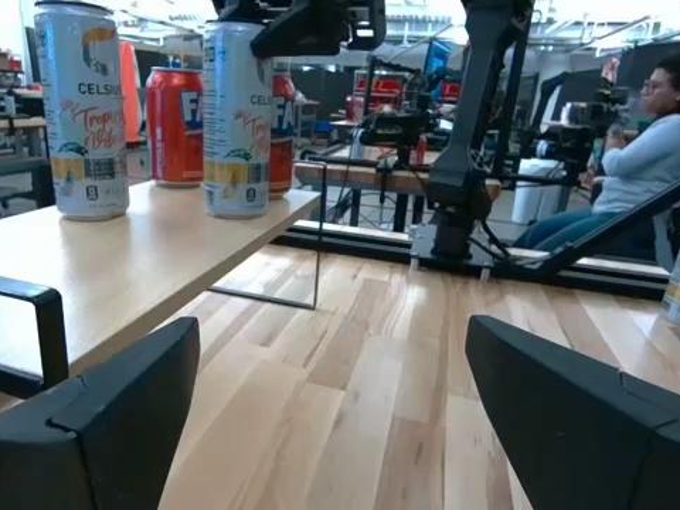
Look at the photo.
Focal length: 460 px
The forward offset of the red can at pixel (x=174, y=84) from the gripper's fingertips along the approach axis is 39.5 centimeters.
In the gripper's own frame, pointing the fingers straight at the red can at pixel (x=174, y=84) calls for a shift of 13.4 centimeters to the left and 6.3 centimeters up.
